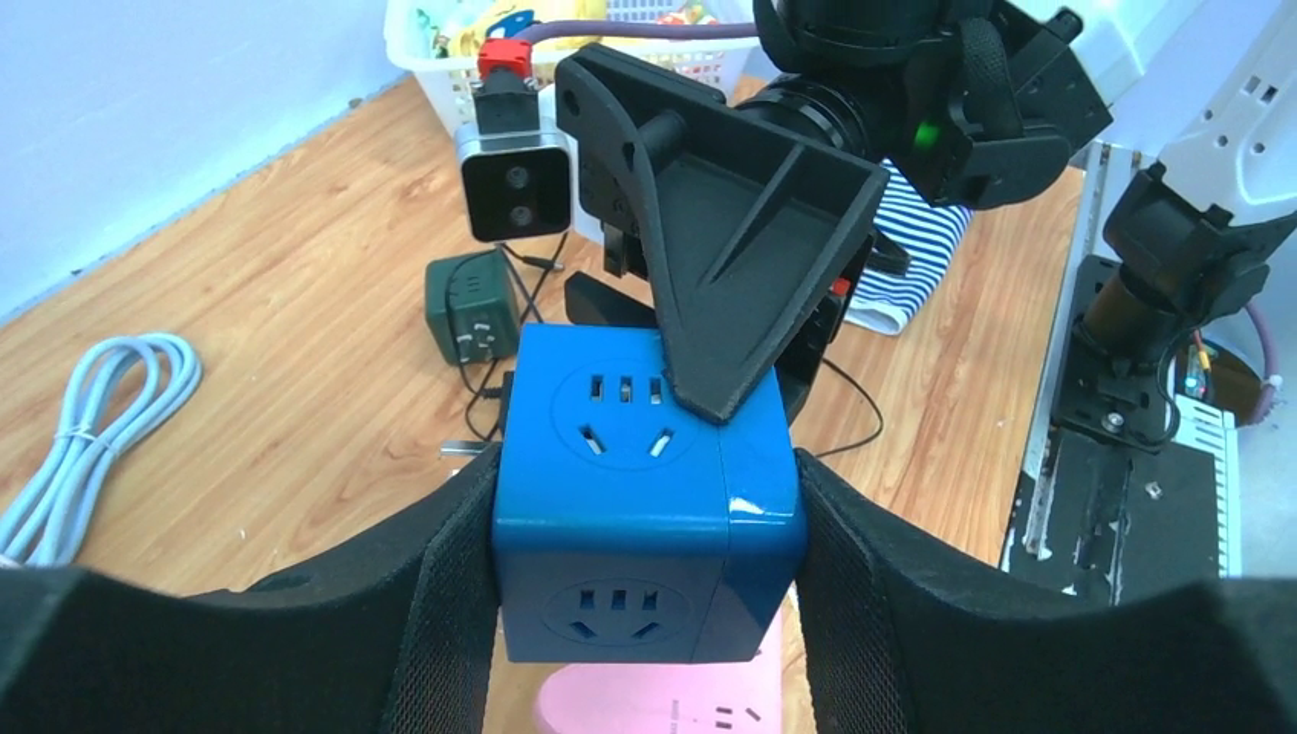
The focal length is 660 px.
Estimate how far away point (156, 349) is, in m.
0.454
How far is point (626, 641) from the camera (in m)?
0.140
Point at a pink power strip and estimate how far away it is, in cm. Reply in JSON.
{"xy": [627, 699], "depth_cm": 30.3}
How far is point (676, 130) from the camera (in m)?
0.182
